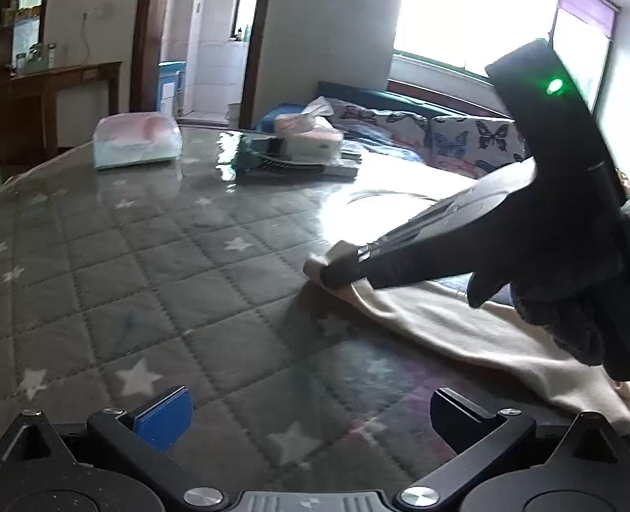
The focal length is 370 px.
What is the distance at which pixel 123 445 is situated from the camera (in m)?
0.075

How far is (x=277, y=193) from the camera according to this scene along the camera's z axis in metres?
0.439

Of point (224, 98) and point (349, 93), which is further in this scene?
point (224, 98)

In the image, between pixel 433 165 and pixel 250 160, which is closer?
pixel 250 160

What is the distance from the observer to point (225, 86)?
3.999 meters

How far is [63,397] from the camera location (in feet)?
0.518

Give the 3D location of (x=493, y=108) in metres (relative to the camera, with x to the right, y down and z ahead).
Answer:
(1.420, -1.221, 2.589)

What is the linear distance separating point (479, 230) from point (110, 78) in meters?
2.599

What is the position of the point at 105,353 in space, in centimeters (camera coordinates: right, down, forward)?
(-12.5, 5.5, 19.1)

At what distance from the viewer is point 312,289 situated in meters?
0.282

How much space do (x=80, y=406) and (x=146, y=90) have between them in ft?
8.467

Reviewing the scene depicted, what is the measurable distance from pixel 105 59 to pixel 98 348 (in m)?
2.623

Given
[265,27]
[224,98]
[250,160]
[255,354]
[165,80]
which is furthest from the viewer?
[224,98]

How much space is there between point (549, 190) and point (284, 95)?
87.62 inches

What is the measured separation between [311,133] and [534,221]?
45.1cm

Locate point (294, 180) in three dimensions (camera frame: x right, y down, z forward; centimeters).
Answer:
(-2.7, -10.0, 48.9)

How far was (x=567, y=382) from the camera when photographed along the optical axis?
0.220m

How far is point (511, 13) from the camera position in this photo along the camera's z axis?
228.4 centimetres

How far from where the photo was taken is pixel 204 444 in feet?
0.512

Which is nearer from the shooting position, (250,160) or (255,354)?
(255,354)

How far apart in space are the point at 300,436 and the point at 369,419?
0.040 m

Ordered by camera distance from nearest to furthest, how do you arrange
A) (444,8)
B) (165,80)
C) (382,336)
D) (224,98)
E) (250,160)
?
(382,336) < (250,160) < (444,8) < (165,80) < (224,98)

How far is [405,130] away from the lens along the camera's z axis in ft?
6.447
